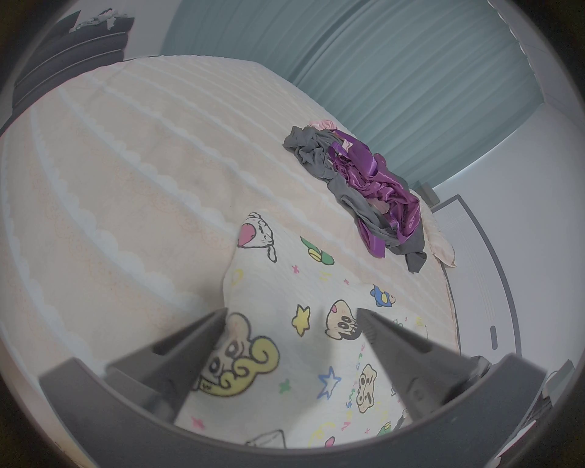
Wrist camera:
**How far from the camera would you say the point at (217, 101) is? Answer in cm. Just the number.**
23.6

**distance camera the point at (225, 253)
Answer in cm. Just the number.**
13.4

**How far is the point at (217, 101) away from the point at (214, 148)? Answer in cm. Just the number.**
16.8

**the point at (236, 232) vs the point at (180, 287), which is further away**
point at (236, 232)

**What's the depth of the point at (214, 148) in this frame? Answer in cm. Just the number.**
18.0

**Work out how much farther the point at (356, 172) lies from the camera than the point at (173, 168) does. Answer in cm. Just the number.**
16.8

**Based on this photo, what's the distance between the point at (180, 287) and the point at (173, 168)? Answer in cm. Just the number.**
12.0

